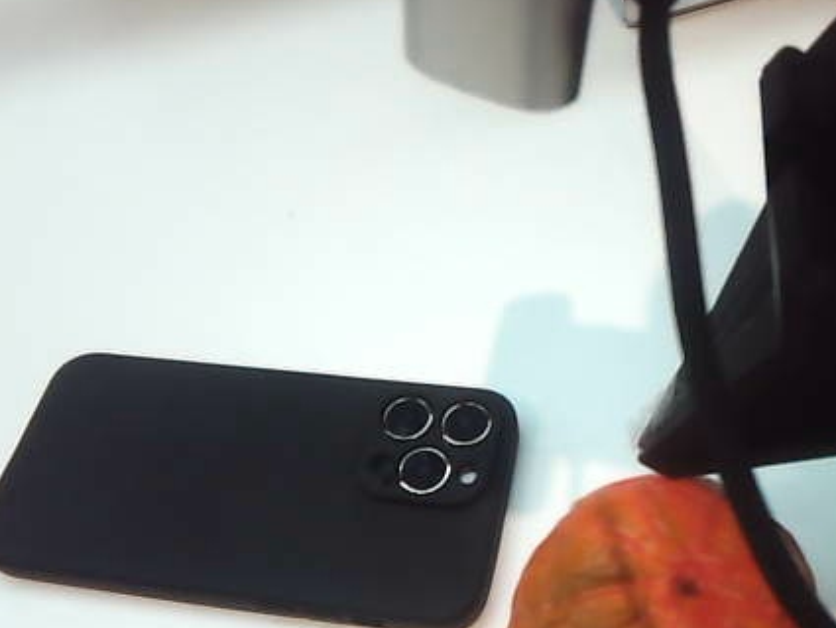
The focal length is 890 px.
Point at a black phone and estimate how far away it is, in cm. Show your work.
Location: (327, 497)
Edges: (12, 455), (502, 517)
Span in pixels = √((502 - 12)² + (517 - 455)²) = 494 px
True span ≈ 16.3 cm
Depth = focal length × true span / span in pixels = 890 × 16.3 / 494 = 29.4 cm
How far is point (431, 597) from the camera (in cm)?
25.4
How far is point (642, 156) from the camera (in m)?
0.346
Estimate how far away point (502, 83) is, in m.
0.107
